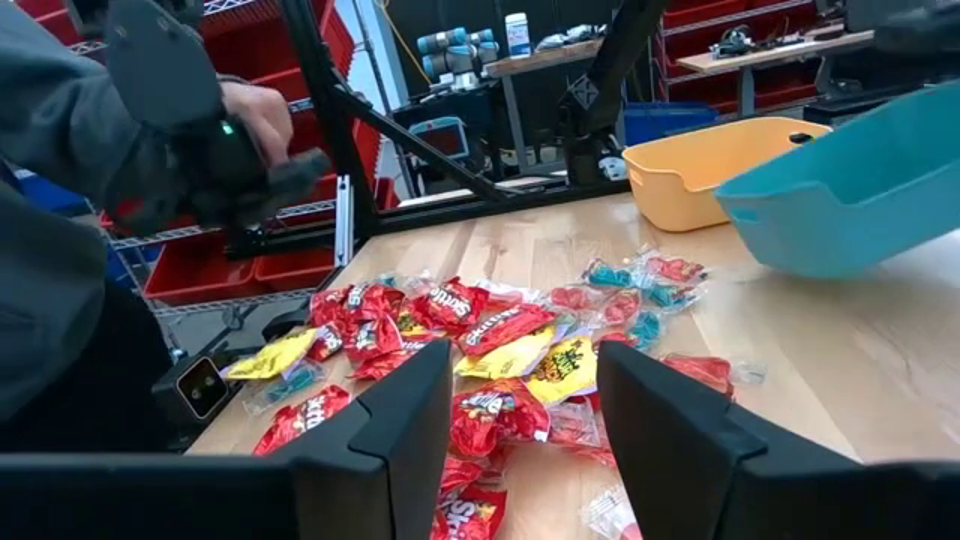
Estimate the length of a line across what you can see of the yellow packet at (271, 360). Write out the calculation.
True size ≈ 7.8 cm
Edges: (239, 379), (315, 335)
Size in the image = √((315 − 239)² + (379 − 335)²) = 88 px
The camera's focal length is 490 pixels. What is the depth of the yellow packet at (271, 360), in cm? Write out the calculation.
Distance from the camera = focal length × true size / size in the image = 490 × 7.8 / 88 = 43.4 cm
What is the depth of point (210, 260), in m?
2.118
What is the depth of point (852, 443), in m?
0.264
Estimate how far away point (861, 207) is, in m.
0.328
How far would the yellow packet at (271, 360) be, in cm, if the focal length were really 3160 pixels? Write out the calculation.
Distance from the camera = focal length × true size / size in the image = 3160 × 7.8 / 88 = 280.1 cm
